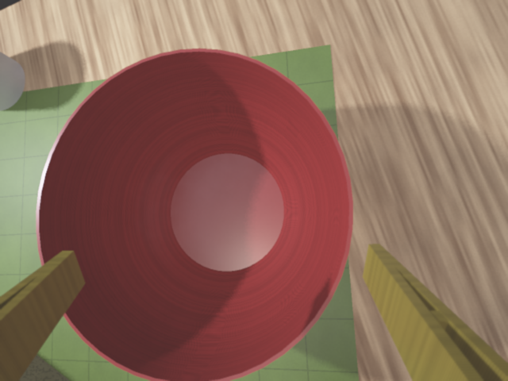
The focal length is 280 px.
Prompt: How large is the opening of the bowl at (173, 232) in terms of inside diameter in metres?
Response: 0.146

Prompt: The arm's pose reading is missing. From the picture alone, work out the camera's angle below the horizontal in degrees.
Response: 78

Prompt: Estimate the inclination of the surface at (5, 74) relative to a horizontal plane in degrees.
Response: 86

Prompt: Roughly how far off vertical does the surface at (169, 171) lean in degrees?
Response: 43

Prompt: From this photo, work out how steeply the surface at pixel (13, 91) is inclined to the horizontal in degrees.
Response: 86

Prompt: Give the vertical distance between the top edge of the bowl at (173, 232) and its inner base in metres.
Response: 0.075

